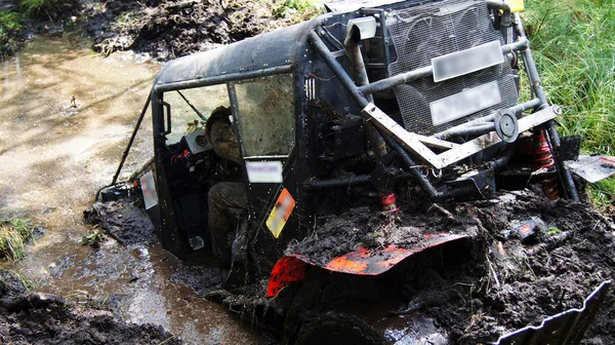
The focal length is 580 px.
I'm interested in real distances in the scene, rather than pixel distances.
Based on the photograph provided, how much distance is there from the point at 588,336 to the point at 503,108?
1483 mm

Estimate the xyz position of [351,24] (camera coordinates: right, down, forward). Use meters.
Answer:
(0.22, -0.74, 2.91)

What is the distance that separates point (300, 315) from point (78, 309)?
182 cm

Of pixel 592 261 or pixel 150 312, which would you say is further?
pixel 150 312

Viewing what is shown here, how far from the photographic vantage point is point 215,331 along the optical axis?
420 centimetres

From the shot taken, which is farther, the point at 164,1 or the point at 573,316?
the point at 164,1

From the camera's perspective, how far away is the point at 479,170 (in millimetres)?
3182

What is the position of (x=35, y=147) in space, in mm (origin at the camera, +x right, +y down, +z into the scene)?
(-3846, -355, 8195)

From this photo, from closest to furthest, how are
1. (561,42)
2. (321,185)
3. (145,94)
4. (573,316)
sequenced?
1. (573,316)
2. (321,185)
3. (561,42)
4. (145,94)

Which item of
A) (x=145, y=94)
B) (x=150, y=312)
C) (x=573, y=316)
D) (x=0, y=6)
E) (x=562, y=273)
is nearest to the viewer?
(x=573, y=316)

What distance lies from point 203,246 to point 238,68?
2026 millimetres

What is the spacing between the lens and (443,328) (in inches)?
101

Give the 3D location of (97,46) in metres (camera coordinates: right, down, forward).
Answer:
(-3.84, -2.30, 10.62)

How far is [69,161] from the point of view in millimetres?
7754

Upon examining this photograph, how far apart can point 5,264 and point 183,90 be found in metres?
2.69

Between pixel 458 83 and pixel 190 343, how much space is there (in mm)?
2539

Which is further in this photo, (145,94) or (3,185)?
(145,94)

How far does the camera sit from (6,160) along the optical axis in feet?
25.7

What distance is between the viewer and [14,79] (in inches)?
396

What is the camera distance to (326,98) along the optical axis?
10.9 ft

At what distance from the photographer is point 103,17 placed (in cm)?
1123

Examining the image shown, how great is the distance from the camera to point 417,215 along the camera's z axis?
2.97 meters

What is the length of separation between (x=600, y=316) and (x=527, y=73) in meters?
1.73
